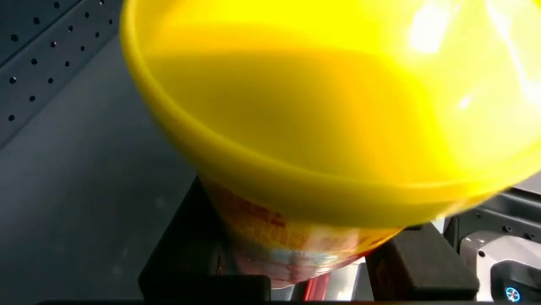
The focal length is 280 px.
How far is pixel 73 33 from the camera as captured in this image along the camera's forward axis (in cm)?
28.5

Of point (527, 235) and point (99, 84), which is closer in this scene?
point (99, 84)

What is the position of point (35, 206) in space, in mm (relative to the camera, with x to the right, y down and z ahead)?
(-193, 39, 226)

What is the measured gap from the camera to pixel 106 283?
20.4cm

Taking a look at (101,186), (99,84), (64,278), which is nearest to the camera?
(64,278)

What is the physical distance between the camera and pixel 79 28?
290 mm

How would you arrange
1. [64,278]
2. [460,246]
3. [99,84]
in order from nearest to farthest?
[64,278]
[99,84]
[460,246]

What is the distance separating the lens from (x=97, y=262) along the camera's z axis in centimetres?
21.1

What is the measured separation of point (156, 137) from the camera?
263 mm

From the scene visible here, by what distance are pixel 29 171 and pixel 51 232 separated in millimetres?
63

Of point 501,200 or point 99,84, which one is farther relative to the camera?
point 501,200

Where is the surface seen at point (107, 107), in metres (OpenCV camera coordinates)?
(-0.164, -0.052, 0.277)

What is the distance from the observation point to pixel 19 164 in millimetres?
241

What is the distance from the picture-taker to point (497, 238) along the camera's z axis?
34.1 cm

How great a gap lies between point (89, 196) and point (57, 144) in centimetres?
6.6

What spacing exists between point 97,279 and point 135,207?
58mm

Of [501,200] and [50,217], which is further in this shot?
[501,200]

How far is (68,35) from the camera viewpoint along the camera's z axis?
280 millimetres

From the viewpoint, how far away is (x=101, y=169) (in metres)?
0.24

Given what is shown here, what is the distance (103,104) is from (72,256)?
14.7 centimetres

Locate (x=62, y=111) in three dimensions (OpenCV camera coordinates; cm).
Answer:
(-20.6, -4.8, 27.2)

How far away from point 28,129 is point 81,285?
162 mm

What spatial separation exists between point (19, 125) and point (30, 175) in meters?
0.06
